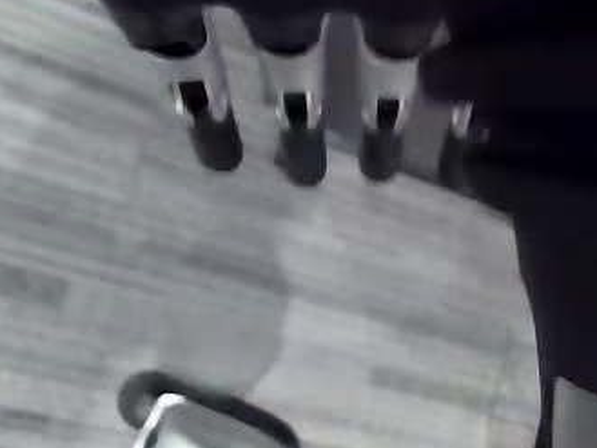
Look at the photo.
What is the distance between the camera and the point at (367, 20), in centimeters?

8

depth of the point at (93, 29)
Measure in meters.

0.63

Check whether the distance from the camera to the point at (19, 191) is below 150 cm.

yes

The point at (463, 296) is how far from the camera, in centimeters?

65

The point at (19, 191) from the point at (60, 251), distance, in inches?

3

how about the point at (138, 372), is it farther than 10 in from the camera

yes

